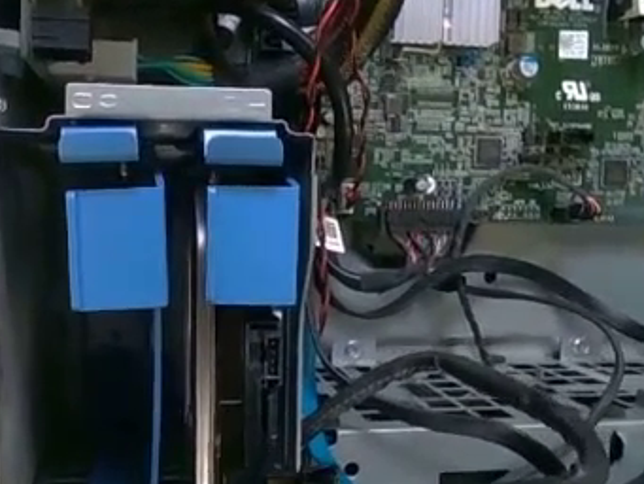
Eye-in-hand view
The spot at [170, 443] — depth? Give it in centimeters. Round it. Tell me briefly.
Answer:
The spot at [170, 443] appears at a camera distance of 20 cm.
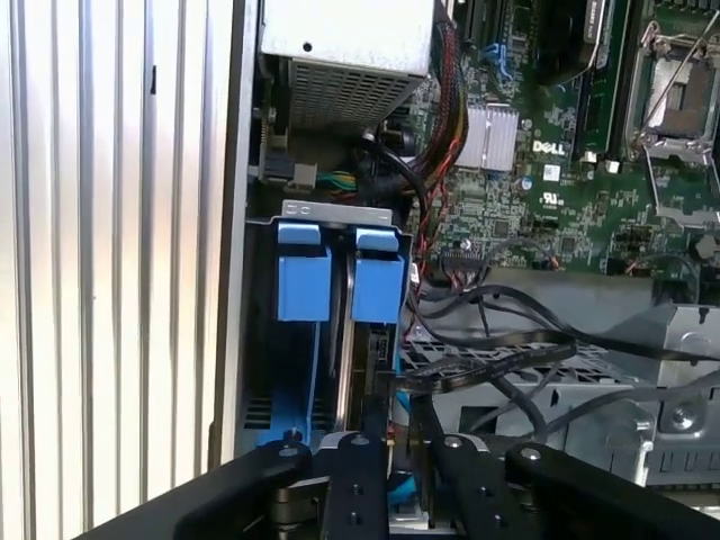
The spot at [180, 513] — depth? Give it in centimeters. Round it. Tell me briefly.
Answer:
The spot at [180, 513] appears at a camera distance of 8 cm.
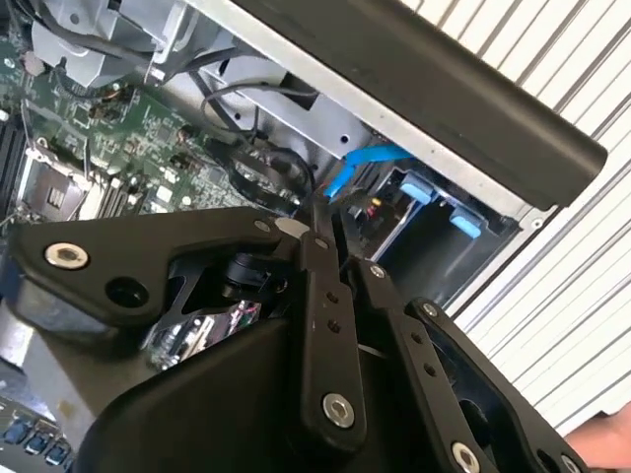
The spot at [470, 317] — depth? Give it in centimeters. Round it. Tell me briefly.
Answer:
The spot at [470, 317] appears at a camera distance of 39 cm.
